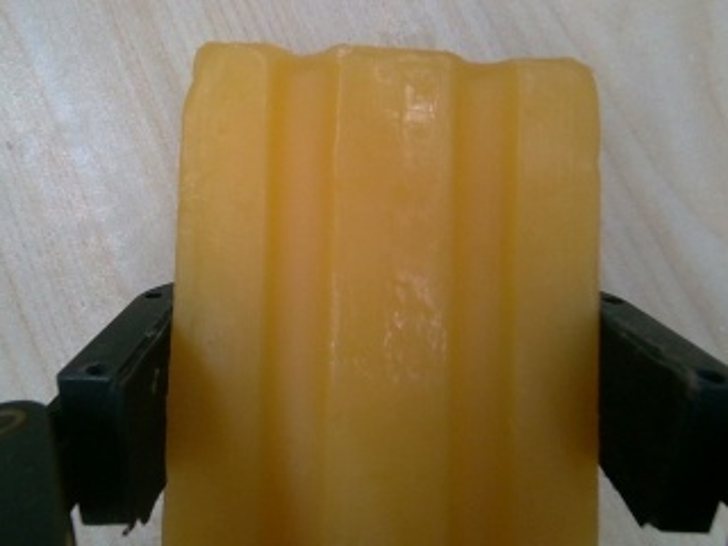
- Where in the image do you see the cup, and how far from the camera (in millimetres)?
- I don't see any cup in this image.
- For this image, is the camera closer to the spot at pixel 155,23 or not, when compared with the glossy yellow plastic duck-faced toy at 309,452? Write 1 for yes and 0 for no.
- This photo doesn't show any glossy yellow plastic duck-faced toy.
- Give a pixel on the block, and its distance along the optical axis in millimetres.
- 385,299, 68 mm
